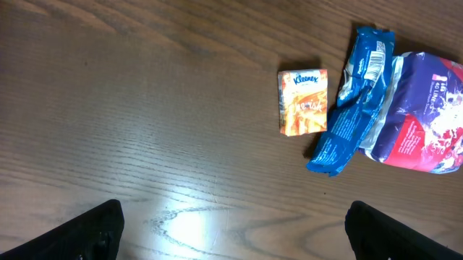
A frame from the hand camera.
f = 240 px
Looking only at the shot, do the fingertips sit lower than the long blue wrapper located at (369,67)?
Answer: Yes
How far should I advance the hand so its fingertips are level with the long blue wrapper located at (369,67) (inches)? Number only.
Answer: 8.0
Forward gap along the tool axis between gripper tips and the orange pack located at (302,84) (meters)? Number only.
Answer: 0.185
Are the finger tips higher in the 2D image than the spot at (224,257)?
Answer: Yes
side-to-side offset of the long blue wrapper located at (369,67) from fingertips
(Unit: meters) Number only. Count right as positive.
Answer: +0.157
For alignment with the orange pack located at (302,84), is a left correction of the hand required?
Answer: No
